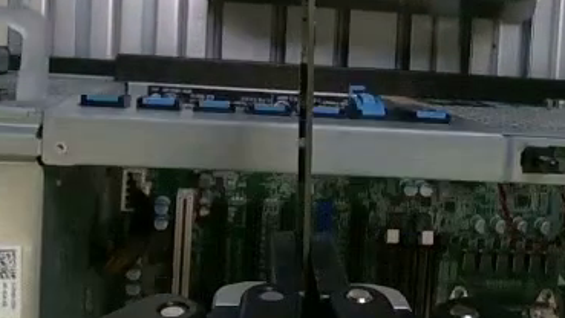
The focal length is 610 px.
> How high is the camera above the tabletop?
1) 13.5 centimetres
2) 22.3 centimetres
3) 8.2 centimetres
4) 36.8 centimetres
4
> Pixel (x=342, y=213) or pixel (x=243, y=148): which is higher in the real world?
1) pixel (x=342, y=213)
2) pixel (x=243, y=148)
2
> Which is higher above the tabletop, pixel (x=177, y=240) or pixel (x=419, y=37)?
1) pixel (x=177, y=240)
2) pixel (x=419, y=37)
1
